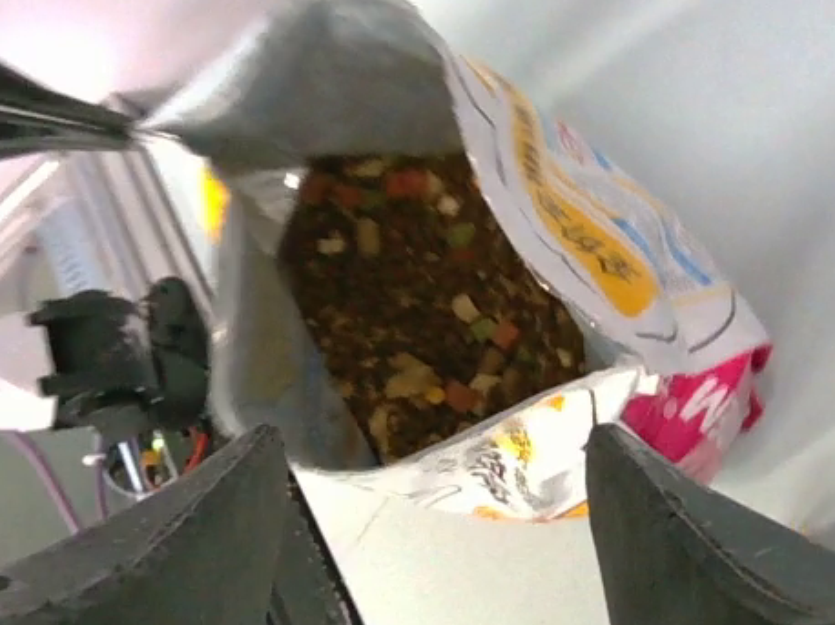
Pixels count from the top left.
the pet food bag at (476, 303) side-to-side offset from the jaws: Right: 0.02 metres.
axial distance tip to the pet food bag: 0.19 metres.
